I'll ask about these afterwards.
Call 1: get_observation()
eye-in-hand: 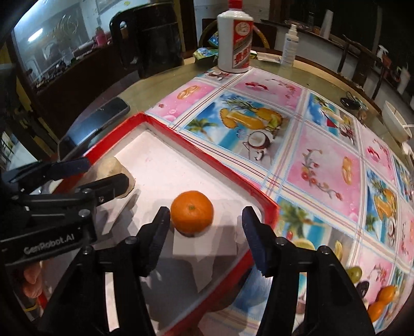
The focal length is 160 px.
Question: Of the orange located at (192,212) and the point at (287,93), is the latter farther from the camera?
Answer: Yes

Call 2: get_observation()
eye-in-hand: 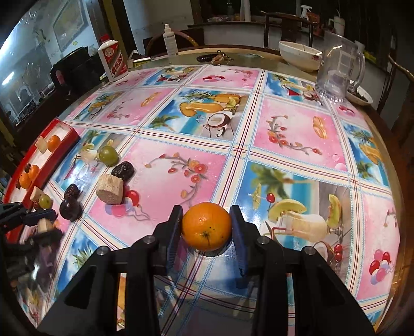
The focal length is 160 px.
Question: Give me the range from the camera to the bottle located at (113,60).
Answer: ~36.2 centimeters

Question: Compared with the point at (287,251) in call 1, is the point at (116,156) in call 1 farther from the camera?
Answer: Yes

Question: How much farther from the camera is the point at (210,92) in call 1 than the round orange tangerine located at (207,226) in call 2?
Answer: 17.0 centimeters

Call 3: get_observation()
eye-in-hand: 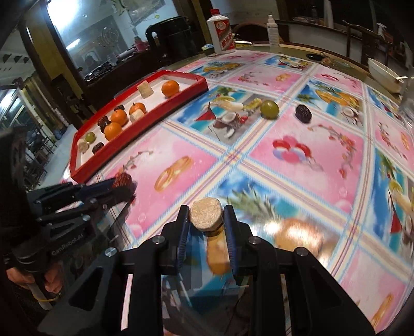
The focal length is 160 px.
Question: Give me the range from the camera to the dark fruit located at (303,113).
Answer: ~16.9 centimeters

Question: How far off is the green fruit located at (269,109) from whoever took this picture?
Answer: ~18.1 centimeters

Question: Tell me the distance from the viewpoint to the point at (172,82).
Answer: ~27.1 centimeters

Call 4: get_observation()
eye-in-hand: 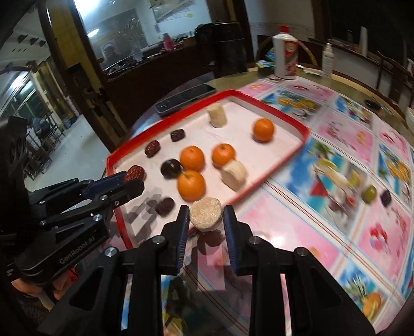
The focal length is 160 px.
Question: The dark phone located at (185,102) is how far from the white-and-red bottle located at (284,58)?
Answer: ~33.4 centimeters

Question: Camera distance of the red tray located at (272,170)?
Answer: ~17.8 centimeters

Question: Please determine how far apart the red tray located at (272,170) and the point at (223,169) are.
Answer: ~5.8 centimeters

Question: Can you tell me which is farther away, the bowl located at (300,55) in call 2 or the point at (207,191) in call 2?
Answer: The bowl located at (300,55) in call 2

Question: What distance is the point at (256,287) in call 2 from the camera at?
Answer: ~9.2 centimeters

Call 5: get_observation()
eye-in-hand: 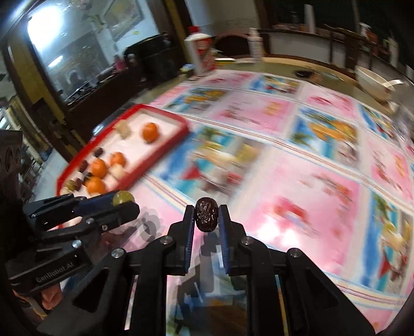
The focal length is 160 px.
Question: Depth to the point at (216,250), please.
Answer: ~14.6 centimeters

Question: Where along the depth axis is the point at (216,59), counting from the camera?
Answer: ~57.1 centimeters

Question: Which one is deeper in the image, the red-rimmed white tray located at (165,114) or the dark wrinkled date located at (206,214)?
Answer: The red-rimmed white tray

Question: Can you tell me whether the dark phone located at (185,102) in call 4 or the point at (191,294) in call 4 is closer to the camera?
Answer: The point at (191,294) in call 4

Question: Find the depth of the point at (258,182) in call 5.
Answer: ~18.3 centimeters

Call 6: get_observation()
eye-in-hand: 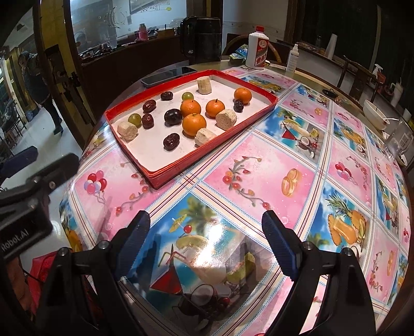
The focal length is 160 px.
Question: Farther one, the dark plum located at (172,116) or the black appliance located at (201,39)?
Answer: The black appliance

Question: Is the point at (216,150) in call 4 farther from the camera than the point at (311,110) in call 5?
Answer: No

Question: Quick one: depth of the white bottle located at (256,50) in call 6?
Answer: ~43.4 centimeters

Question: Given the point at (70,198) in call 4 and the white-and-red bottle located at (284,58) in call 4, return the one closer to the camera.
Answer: The point at (70,198) in call 4

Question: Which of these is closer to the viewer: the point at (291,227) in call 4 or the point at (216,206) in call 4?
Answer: The point at (216,206) in call 4

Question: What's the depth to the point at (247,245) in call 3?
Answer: ~7.3 centimeters

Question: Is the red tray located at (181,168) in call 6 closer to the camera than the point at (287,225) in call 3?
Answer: No

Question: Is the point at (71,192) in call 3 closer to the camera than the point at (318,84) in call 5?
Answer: Yes

